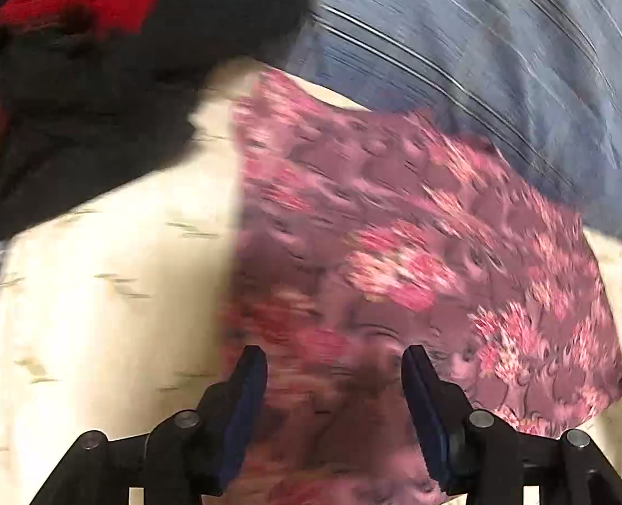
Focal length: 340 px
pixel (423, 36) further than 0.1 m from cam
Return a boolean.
True
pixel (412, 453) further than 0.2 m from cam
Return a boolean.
False
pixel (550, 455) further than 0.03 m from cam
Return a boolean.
True
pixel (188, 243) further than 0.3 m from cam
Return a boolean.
False
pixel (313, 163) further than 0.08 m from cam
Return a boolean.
True
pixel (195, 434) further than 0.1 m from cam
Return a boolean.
False
